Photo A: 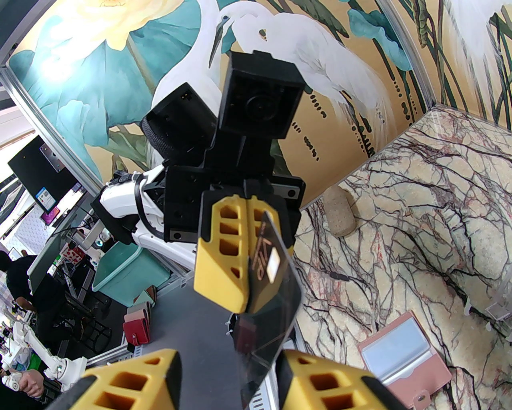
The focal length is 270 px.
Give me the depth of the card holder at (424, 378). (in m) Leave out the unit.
0.226
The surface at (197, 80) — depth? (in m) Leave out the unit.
0.604
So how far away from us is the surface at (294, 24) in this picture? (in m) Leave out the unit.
0.551
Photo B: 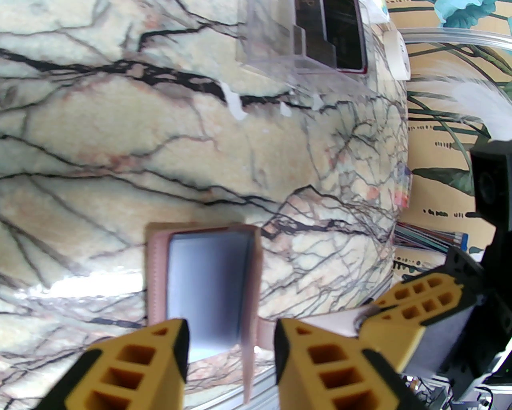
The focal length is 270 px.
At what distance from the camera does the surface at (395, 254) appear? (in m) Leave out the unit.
0.638
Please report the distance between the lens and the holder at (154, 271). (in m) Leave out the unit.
0.147
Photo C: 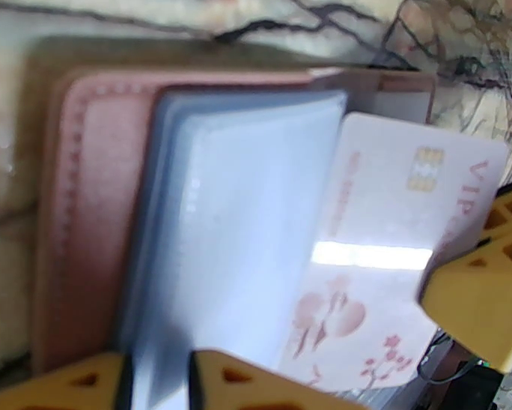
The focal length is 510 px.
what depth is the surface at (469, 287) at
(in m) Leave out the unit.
0.128
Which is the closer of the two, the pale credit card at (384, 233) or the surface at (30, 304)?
surface at (30, 304)
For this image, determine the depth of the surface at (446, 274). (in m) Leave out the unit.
0.132
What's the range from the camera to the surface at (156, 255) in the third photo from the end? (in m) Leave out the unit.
0.802
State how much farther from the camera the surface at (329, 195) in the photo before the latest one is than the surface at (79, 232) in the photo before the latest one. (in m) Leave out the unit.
0.162
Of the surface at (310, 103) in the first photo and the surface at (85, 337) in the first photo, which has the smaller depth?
surface at (310, 103) in the first photo
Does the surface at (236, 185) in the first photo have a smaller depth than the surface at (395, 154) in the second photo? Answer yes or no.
Yes
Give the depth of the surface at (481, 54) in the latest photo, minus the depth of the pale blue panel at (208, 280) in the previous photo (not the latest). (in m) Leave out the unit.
0.091
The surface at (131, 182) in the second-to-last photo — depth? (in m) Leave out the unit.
0.135
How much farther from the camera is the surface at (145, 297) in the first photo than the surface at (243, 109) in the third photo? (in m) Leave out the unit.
0.753
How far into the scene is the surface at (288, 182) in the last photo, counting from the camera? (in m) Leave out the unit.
0.103
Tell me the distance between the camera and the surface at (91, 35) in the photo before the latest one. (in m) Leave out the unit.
0.104
